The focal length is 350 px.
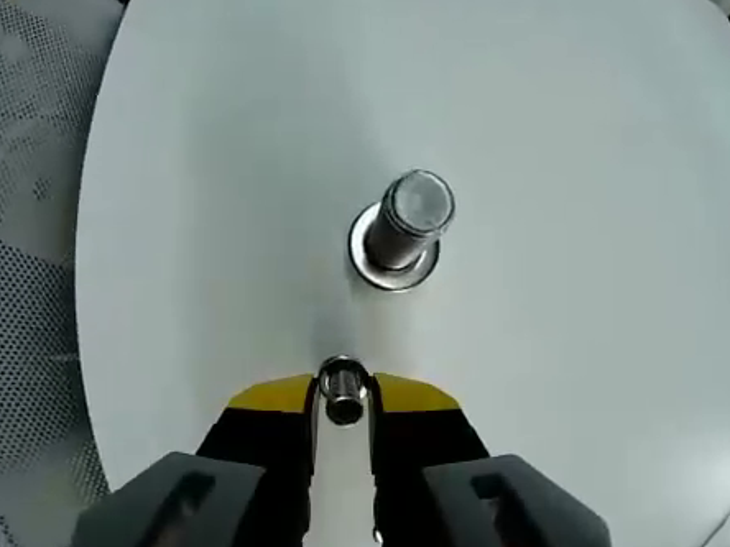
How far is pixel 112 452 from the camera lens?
0.13m

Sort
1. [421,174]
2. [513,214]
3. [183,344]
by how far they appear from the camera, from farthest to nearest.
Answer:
[513,214]
[183,344]
[421,174]

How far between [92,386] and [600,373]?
27.1 cm

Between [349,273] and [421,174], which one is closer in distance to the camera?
[421,174]

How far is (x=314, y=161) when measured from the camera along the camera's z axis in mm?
159

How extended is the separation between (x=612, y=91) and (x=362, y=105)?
0.651ft

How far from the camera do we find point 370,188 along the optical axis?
0.16 metres

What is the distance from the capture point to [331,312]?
151mm

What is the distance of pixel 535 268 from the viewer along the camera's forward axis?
0.528 ft

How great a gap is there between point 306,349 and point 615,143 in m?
0.23

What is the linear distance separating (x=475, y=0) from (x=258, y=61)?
16.7cm

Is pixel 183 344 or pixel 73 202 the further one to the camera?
pixel 73 202

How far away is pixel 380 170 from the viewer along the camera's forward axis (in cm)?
16.2

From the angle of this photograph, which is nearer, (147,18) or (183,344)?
(183,344)

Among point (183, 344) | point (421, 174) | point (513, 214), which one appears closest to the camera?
point (421, 174)

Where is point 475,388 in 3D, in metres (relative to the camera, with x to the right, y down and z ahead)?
(0.052, 0.055, 0.151)

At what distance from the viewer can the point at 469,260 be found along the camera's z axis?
0.16 metres

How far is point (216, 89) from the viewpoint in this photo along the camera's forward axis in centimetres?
16.2

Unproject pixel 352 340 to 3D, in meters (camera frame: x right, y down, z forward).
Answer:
(-0.005, 0.029, 0.150)

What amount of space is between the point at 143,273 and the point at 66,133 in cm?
13.3

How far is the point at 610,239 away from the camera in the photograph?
16.8 centimetres

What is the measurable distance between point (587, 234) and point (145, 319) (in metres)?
0.23

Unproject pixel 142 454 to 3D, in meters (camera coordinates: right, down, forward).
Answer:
(-0.107, 0.098, 0.132)
